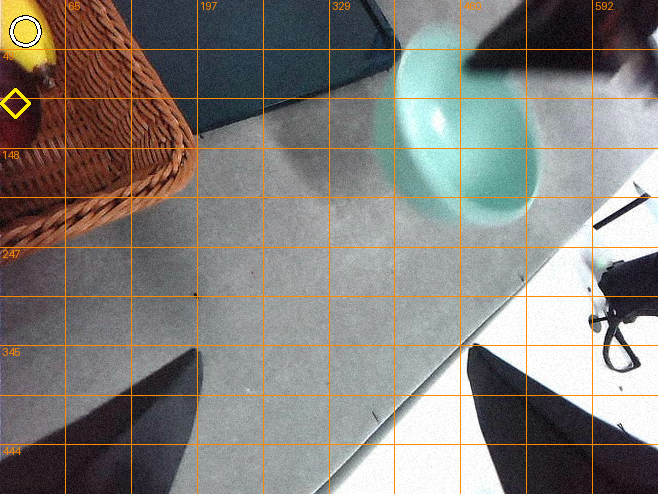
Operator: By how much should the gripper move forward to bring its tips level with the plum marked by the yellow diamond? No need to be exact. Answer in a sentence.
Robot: The remaining forward travel before the fingers are even with the plum marked by the yellow diamond is 15 centimeters.
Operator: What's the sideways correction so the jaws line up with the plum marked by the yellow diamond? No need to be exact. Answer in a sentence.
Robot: Measured sideways from the fingers, the position of the plum marked by the yellow diamond is 17 centimeters to the left.
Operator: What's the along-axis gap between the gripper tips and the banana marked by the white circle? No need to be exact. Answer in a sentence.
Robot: In the pointing direction, the distance still to close between the jaws and the banana marked by the white circle is 19 centimeters.
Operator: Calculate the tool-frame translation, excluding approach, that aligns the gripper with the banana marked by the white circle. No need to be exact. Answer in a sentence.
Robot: Pointing the fingers straight at the banana marked by the white circle calls for a shift of 18 centimeters to the left and 9 centimeters up.
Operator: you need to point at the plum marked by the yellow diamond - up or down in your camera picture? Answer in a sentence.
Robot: From the wrist cam's viewpoint, getting the tool on the plum marked by the yellow diamond means going up.
